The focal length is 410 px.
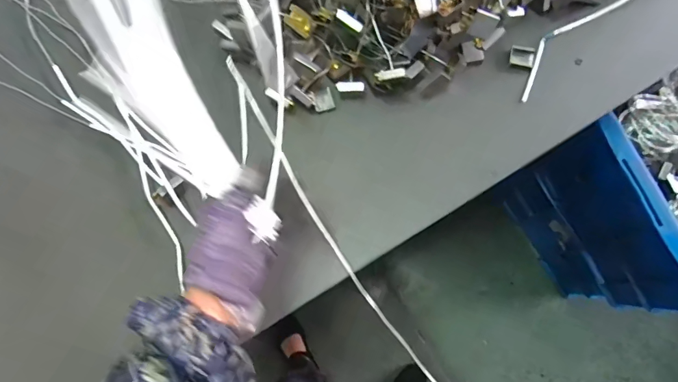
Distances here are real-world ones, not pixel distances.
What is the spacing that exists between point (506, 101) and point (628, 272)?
439mm

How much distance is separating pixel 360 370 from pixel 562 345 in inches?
21.81

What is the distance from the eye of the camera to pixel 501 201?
107.4cm

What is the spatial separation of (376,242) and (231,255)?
21.1cm

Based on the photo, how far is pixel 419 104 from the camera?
544 mm

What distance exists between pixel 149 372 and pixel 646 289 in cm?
75.3

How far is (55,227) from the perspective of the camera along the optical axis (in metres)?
0.57

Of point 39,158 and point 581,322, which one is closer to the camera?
point 39,158

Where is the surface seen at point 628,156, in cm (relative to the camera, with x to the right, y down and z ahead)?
(43.1, -5.2, 58.5)

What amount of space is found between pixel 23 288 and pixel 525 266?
3.689 feet

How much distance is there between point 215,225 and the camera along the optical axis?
1.166 feet

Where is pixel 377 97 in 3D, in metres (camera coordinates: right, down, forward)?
(0.053, -0.124, 0.552)

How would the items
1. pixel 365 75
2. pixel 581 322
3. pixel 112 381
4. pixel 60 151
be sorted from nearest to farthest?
pixel 112 381 < pixel 365 75 < pixel 60 151 < pixel 581 322

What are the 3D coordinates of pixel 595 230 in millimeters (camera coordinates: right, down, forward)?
(512, 78, 784)

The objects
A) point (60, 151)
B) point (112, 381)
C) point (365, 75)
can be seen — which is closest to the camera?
point (112, 381)

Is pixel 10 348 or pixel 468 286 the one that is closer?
pixel 10 348

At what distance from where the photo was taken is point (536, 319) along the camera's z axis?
111.6 cm

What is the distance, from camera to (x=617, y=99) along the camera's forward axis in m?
0.51

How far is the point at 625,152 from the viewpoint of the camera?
23.20 inches

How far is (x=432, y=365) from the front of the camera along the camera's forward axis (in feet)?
3.66

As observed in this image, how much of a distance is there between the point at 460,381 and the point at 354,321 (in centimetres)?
33.9

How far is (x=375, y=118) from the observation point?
0.55 m

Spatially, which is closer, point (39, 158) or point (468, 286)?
point (39, 158)
